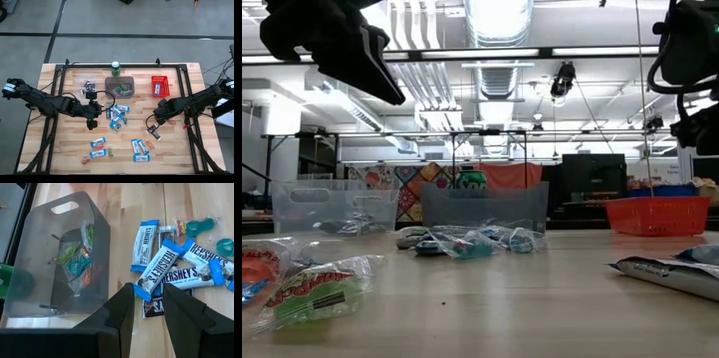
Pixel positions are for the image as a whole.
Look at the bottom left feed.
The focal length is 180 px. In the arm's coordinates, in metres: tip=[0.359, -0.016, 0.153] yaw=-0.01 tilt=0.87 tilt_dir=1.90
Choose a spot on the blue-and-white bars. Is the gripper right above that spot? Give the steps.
Blue-and-white bars: at (167, 265)
Going straight down, the gripper lands at: (184, 321)
Gap right in the picture ≈ -0.013 m
Gap up in the picture ≈ 0.074 m
Picture right, in the arm's axes = (cos(yaw), sin(yaw)) = (cos(-0.01), sin(-0.01)) = (1.000, -0.010)
Picture up, in the arm's axes = (-sin(yaw), cos(yaw)) = (0.010, 1.000)
Move = gap right × picture right + gap up × picture up = -0.013 × (1.000, -0.010) + 0.074 × (0.010, 1.000) = (-0.012, 0.074) m
Goal = tip + move = (0.359, -0.016) + (-0.012, 0.074) = (0.347, 0.058) m
Distance to move = √((-0.012)² + 0.074²) = 0.075 m
Lined up (within 0.02 m)? 0.075 ≥ 0.02, so no
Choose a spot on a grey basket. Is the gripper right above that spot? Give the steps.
Grey basket: at (47, 229)
Going straight down, the gripper lands at: (184, 321)
Gap right in the picture ≈ -0.239 m
Gap up in the picture ≈ 0.183 m
Picture right, in the arm's axes = (cos(yaw), sin(yaw)) = (cos(-0.01), sin(-0.01)) = (1.000, -0.010)
Picture up, in the arm's axes = (-sin(yaw), cos(yaw)) = (0.010, 1.000)
Move = gap right × picture right + gap up × picture up = -0.239 × (1.000, -0.010) + 0.183 × (0.010, 1.000) = (-0.237, 0.185) m
Goal = tip + move = (0.359, -0.016) + (-0.237, 0.185) = (0.122, 0.169) m
Distance to move = √((-0.237)² + 0.185²) = 0.301 m
Lined up (within 0.02 m)? 0.301 ≥ 0.02, so no
